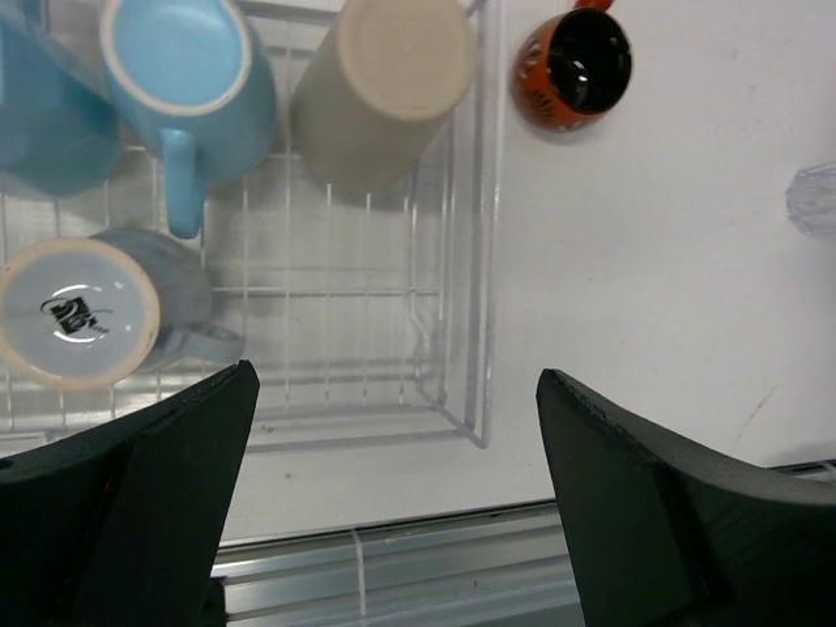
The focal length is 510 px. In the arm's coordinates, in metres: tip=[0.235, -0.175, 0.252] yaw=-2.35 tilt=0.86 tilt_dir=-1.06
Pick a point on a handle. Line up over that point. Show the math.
Handle: pixel (184, 179)
Spot straight below the gripper: (310, 318)
Gap right in the picture ~ -0.070 m
Gap up in the picture ~ 0.075 m
Picture right, in the arm's axes = (cos(yaw), sin(yaw)) = (cos(-2.35), sin(-2.35)) = (-0.703, -0.711)
Picture up, in the arm's axes = (-sin(yaw), cos(yaw)) = (0.711, -0.703)
Move = gap right * picture right + gap up * picture up = -0.070 * (-0.703, -0.711) + 0.075 * (0.711, -0.703) = (0.103, -0.003) m
Target = tip + move = (0.235, -0.175) + (0.103, -0.003) = (0.338, -0.178) m
Distance to move = sqrt(0.103**2 + (-0.003)**2) = 0.103 m
Already lined up (within 0.02 m)? 0.103 >= 0.02, so no
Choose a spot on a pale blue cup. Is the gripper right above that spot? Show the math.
Pale blue cup: pixel (187, 65)
Spot straight below the gripper: (310, 318)
Gap right in the picture ~ -0.065 m
Gap up in the picture ~ 0.116 m
Picture right, in the arm's axes = (cos(yaw), sin(yaw)) = (cos(-2.35), sin(-2.35)) = (-0.703, -0.711)
Picture up, in the arm's axes = (-sin(yaw), cos(yaw)) = (0.711, -0.703)
Move = gap right * picture right + gap up * picture up = -0.065 * (-0.703, -0.711) + 0.116 * (0.711, -0.703) = (0.128, -0.035) m
Target = tip + move = (0.235, -0.175) + (0.128, -0.035) = (0.363, -0.210) m
Distance to move = sqrt(0.128**2 + (-0.035)**2) = 0.133 m
Lined up (within 0.02 m)? 0.133 >= 0.02, so no
